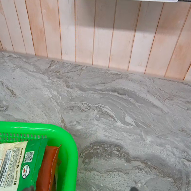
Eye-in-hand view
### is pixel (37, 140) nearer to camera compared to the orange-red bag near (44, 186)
no

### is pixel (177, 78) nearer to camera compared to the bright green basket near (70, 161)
no

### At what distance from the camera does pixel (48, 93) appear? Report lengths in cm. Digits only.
52.9

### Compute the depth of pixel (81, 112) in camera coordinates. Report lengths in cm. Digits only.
47.2

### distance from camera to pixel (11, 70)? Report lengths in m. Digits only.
0.629

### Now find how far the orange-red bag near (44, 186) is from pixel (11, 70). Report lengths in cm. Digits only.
51.6

